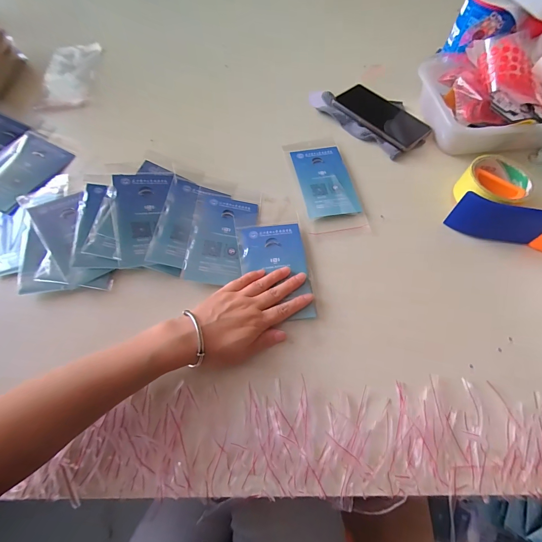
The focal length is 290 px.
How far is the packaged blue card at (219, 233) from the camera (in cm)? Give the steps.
Edge pixels: (230, 197), (210, 284)
Actual span ≈ 12.4 cm
Span in pixels = √((230 − 210)² + (284 − 197)²) = 89 px
Distance = focal length × actual span / span in pixels = 290 × 12.4 / 89 = 40.4 cm
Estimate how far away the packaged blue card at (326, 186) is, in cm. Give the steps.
Edge pixels: (312, 141), (339, 231)
Actual span ≈ 14.5 cm
Span in pixels = √((339 − 312)² + (231 − 141)²) = 94 px
Distance = focal length × actual span / span in pixels = 290 × 14.5 / 94 = 44.7 cm
